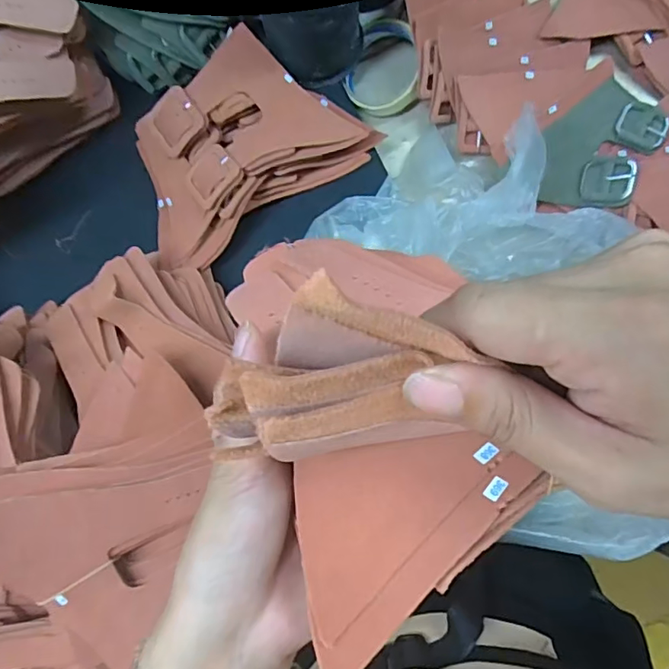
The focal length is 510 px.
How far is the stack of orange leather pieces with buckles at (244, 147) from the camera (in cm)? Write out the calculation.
Edge pixels: (162, 266), (335, 104)
Physical size ≈ 23.0 cm
Apparent size = √((335 − 162)² + (266 − 104)²) = 237 px
Distance from the camera = focal length × physical size ÷ apparent size = 510 × 23.0 ÷ 237 = 49.5 cm
